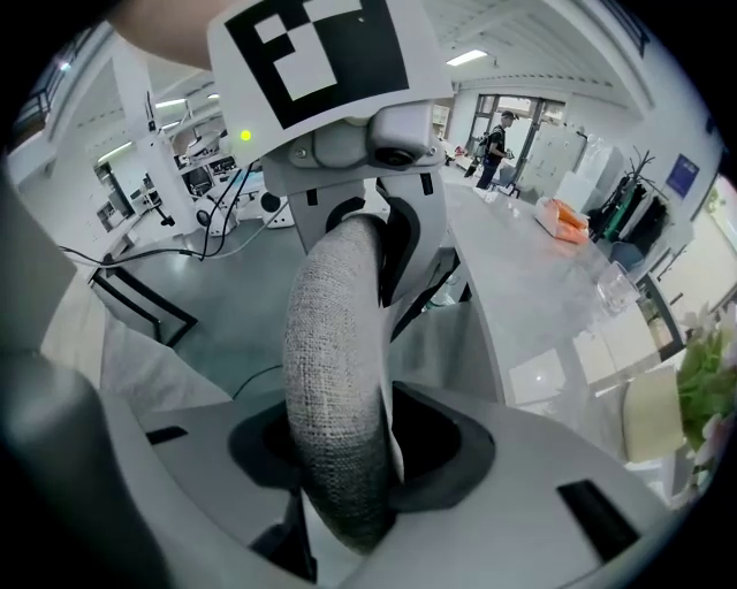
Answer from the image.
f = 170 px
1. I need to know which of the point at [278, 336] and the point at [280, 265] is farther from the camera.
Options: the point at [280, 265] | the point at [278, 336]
the point at [280, 265]
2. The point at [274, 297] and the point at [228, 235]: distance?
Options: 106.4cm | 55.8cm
106.4cm
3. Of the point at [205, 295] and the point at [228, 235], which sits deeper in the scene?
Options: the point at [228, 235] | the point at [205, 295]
the point at [228, 235]
